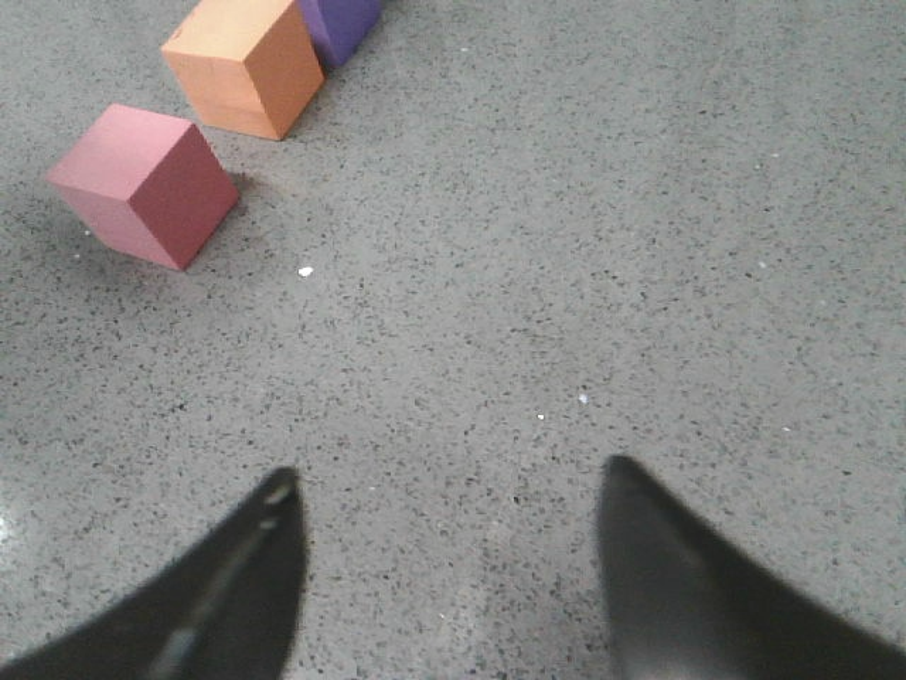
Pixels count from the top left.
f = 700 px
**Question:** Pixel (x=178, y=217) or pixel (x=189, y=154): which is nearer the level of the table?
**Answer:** Pixel (x=178, y=217).

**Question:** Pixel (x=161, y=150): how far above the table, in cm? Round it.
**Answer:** About 6 cm.

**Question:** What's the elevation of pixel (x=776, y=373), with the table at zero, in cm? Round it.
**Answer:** About 0 cm.

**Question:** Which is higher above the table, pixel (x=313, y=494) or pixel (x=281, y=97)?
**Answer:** Pixel (x=281, y=97).

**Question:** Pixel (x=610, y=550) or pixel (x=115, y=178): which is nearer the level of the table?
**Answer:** Pixel (x=115, y=178).

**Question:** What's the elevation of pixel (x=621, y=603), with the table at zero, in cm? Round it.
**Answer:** About 18 cm.

